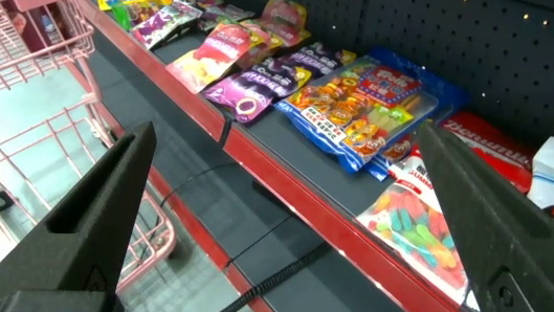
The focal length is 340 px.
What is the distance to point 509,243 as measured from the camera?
0.08m

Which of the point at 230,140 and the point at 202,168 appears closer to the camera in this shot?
the point at 230,140

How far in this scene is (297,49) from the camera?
2.152 feet

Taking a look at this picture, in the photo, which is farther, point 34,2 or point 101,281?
point 34,2

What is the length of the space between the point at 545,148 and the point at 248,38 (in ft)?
1.48

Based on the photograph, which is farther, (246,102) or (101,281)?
(246,102)

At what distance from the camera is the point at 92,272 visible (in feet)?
0.26

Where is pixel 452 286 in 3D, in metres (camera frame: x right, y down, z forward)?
(0.172, 0.128, 0.351)

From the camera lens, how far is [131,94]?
1.17 m

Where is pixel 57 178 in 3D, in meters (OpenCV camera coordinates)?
(-0.692, 0.072, 1.059)

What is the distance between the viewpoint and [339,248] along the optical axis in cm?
41.2

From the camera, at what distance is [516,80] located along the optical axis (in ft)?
1.54

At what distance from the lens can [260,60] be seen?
0.62 metres

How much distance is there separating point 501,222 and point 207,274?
33.87 inches

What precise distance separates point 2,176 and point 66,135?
0.23 meters

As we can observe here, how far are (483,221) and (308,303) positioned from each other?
701 millimetres

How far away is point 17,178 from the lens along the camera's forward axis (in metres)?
1.06

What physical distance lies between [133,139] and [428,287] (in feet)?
1.14

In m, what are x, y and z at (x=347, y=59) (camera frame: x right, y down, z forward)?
(0.119, -0.164, 0.588)

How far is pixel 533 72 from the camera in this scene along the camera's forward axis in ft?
1.49

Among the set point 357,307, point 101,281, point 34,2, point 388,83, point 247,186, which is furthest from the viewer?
point 247,186

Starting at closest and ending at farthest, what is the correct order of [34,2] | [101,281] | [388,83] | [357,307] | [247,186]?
[101,281] → [34,2] → [388,83] → [357,307] → [247,186]

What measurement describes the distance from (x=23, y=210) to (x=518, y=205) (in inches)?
46.77
